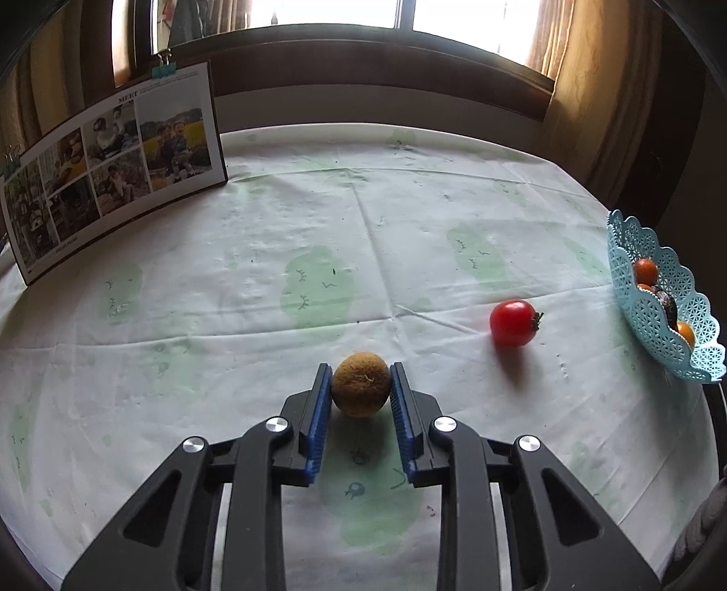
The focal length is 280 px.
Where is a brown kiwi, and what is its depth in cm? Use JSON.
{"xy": [360, 384], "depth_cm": 10.7}
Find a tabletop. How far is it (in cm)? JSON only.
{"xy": [409, 218], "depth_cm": 22.2}
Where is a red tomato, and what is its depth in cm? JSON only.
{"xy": [514, 322], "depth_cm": 13.6}
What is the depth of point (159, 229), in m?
0.199
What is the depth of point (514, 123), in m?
0.604
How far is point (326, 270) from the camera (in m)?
0.177
